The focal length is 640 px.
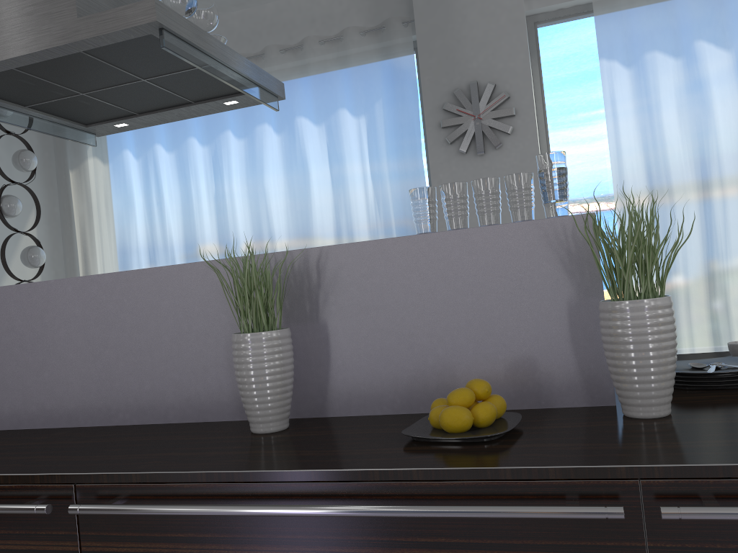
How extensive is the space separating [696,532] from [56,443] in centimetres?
149

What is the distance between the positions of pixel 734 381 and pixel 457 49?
11.4 feet

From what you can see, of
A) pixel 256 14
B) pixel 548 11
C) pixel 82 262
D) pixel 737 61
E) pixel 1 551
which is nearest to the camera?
pixel 1 551

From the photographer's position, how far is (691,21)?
4102mm

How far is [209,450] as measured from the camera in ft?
4.67

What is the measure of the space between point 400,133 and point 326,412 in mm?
3263

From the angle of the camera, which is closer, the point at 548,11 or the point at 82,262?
the point at 548,11

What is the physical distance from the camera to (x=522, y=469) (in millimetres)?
1066

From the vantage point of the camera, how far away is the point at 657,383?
1.29m

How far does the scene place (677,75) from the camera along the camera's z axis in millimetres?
4075

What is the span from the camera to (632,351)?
4.25ft

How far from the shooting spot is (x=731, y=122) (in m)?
3.99

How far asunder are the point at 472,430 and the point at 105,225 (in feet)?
15.8

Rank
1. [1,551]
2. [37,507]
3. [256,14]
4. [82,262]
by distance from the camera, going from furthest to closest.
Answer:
[82,262]
[256,14]
[1,551]
[37,507]

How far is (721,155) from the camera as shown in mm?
4049

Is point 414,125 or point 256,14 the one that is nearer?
point 414,125

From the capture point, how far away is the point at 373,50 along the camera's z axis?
4.74 m

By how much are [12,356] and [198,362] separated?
66 cm

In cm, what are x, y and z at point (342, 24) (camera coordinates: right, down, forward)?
(-20, -191, 484)

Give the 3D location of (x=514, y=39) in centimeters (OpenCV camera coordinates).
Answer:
(99, -160, 432)

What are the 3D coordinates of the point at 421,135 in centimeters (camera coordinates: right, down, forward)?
(40, -106, 480)

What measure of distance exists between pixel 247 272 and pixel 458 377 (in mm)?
586

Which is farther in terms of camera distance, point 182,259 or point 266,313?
point 182,259
